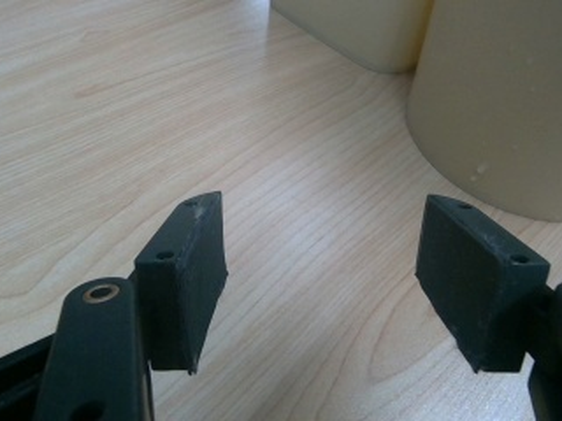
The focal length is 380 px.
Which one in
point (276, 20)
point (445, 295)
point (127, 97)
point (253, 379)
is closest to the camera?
point (445, 295)

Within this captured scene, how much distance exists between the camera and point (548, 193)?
0.179 metres

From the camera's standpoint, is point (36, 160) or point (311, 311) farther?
point (36, 160)

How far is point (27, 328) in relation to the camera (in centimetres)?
14.9

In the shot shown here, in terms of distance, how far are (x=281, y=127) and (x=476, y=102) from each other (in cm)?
10.3

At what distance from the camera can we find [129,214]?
0.184 meters

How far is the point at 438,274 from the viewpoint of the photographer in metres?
0.096

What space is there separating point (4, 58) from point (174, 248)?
25.9 cm

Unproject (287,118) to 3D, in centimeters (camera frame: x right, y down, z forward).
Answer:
(0.4, -5.5, 22.9)

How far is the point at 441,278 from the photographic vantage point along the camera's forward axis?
94 millimetres

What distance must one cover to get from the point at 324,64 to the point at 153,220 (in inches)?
6.39

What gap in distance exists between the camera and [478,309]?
78 millimetres

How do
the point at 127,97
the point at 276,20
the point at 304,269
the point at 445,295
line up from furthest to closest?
the point at 276,20 > the point at 127,97 > the point at 304,269 > the point at 445,295

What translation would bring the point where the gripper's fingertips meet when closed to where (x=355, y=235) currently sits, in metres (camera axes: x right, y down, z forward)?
(0.024, 0.005, 0.069)

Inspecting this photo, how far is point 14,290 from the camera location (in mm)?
159

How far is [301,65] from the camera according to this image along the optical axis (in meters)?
0.262

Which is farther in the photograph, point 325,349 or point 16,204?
point 16,204

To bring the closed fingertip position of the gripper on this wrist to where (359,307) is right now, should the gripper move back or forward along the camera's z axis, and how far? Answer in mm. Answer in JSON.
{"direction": "forward", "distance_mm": 48}

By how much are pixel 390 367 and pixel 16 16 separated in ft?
1.112

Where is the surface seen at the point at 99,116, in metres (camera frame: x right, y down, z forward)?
(-0.106, -0.055, 0.223)

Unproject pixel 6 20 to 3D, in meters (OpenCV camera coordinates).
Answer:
(-0.199, -0.138, 0.278)

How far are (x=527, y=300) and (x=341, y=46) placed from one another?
0.238 metres

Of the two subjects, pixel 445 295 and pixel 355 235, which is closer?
pixel 445 295

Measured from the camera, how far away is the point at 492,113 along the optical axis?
17.1cm

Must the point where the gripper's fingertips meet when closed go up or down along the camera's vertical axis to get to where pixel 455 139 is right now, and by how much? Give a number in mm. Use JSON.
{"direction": "up", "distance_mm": 44}

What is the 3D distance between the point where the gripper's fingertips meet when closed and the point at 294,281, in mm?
59

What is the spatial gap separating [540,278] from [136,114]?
0.708 feet
